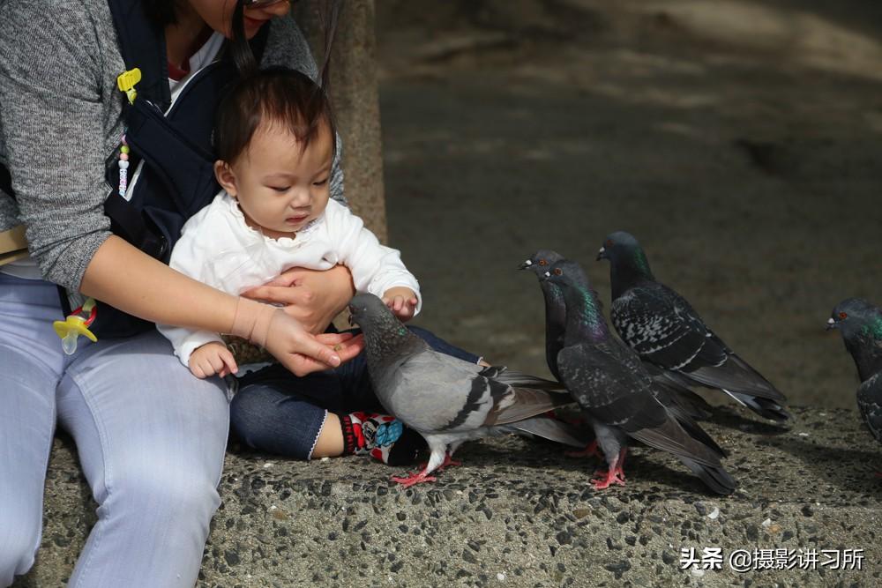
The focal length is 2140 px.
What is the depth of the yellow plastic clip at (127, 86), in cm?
503.9
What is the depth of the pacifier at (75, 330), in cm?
513.7
